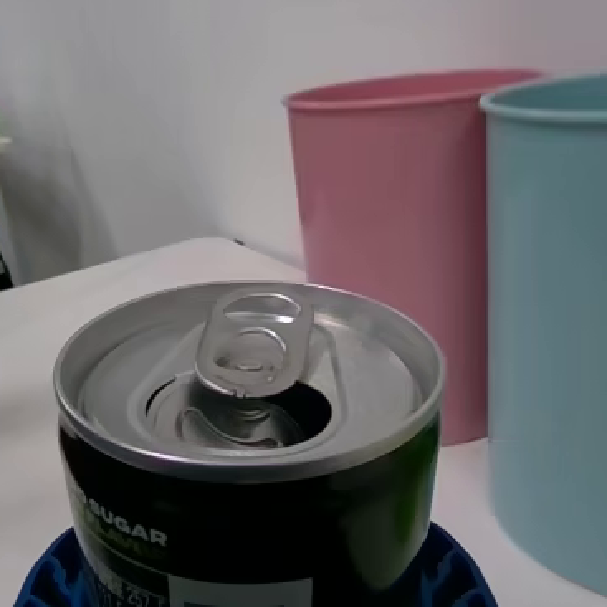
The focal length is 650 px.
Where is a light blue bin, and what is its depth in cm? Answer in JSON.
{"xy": [569, 189], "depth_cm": 24.6}
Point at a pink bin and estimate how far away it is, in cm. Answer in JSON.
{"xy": [397, 192], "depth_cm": 36.0}
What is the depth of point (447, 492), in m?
0.38
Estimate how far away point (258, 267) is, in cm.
80.0
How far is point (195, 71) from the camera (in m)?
0.86
